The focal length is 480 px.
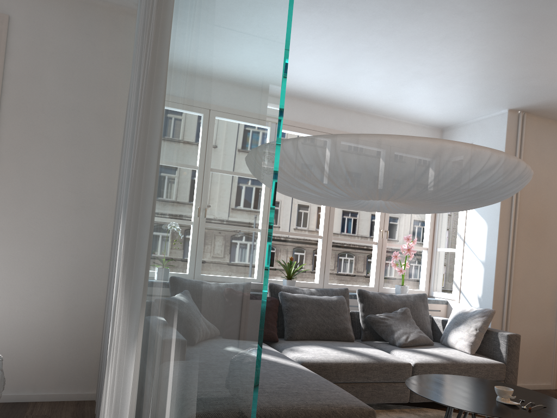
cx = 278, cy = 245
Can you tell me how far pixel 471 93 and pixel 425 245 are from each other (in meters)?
29.1

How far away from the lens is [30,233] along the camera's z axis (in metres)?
3.23

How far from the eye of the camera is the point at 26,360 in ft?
10.6

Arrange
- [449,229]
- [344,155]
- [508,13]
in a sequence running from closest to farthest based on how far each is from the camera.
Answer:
[344,155] → [508,13] → [449,229]

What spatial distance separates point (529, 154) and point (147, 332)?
4.39 meters

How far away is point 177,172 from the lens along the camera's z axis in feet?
5.70

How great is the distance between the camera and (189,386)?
1.24m

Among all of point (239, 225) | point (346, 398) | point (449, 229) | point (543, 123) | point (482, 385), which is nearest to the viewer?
point (239, 225)

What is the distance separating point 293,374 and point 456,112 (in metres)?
3.54

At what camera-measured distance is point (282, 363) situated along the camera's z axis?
310 cm

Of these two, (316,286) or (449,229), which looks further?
(449,229)

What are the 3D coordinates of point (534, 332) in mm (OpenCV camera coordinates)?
(2633, 895, 4948)

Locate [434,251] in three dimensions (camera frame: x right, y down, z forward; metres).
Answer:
(1.82, 0.08, 5.59)

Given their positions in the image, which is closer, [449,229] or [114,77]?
[114,77]

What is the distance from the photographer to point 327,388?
2.61 m

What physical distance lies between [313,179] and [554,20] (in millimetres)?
2151

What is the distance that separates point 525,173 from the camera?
2.16 meters

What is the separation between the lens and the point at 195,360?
3.95ft

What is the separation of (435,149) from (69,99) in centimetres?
257

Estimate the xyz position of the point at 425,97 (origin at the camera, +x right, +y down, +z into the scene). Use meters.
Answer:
(1.42, -1.43, 4.67)

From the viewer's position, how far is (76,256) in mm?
3339

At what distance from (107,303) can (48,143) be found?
1.22m

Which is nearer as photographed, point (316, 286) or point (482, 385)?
point (482, 385)
